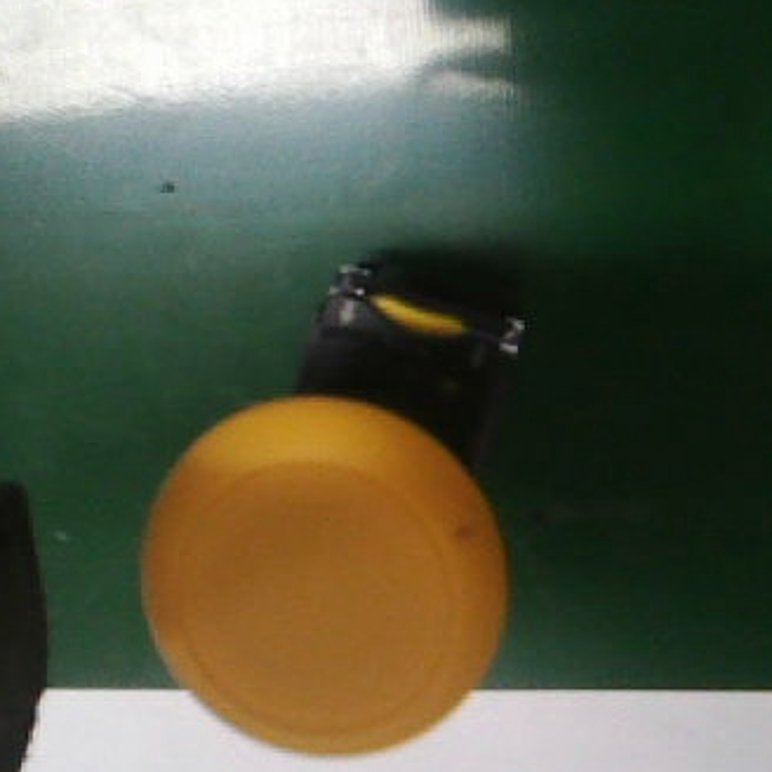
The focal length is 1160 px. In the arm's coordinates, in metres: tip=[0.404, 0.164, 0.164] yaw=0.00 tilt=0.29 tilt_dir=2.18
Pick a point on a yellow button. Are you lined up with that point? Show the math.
Yellow button: at (325, 566)
Going straight down, the gripper lands at: (457, 534)
Gap right in the image ~ -0.014 m
Gap up in the image ~ -0.004 m
Image right, in the arm's axes = (cos(yaw), sin(yaw)) = (cos(0.00), sin(0.00)) = (1.000, 0.000)
Image up, in the arm's axes = (-sin(yaw), cos(yaw)) = (0.000, 1.000)
Move = gap right * image right + gap up * image up = -0.014 * (1.000, 0.000) + (-0.004) * (0.000, 1.000) = (-0.014, -0.004) m
Target = tip + move = (0.404, 0.164) + (-0.014, -0.004) = (0.390, 0.160) m
Distance to move = sqrt((-0.014)**2 + (-0.004)**2) = 0.015 m
Lined up (within 0.02 m)? 0.015 < 0.02, so yes
